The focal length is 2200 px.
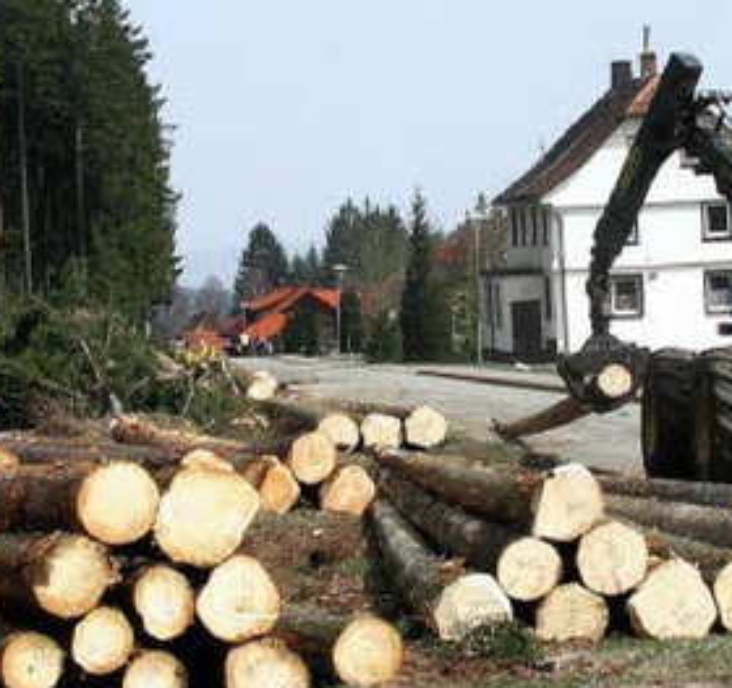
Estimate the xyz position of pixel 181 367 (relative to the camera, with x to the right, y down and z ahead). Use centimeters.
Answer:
(-216, 28, 2579)

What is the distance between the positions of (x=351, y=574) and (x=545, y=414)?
574 inches

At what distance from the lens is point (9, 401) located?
22895 mm

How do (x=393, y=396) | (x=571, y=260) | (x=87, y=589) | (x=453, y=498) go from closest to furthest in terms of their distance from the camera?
1. (x=87, y=589)
2. (x=453, y=498)
3. (x=393, y=396)
4. (x=571, y=260)

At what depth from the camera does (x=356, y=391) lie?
162 ft

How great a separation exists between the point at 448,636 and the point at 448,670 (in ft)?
1.41

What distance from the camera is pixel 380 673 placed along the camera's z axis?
10399 millimetres

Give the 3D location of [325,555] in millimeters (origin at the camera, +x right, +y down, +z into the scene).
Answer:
(-275, 1435, 14919)

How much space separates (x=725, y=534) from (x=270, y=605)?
3253 millimetres

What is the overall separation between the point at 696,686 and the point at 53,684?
2.88 meters

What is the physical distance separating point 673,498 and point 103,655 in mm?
5765

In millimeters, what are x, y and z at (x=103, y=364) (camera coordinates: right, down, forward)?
(-2838, 226, 23765)

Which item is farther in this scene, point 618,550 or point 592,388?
point 592,388

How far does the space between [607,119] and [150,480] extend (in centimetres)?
6993

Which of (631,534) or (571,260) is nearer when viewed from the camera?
(631,534)

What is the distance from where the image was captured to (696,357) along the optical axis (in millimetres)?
20804

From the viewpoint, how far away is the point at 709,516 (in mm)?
13009

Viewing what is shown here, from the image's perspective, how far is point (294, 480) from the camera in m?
16.7

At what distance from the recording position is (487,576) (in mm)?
11453

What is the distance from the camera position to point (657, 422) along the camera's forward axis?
2113 centimetres

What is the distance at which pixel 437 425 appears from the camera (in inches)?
934

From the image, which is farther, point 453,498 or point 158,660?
point 453,498

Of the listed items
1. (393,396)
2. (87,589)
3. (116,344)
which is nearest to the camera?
(87,589)
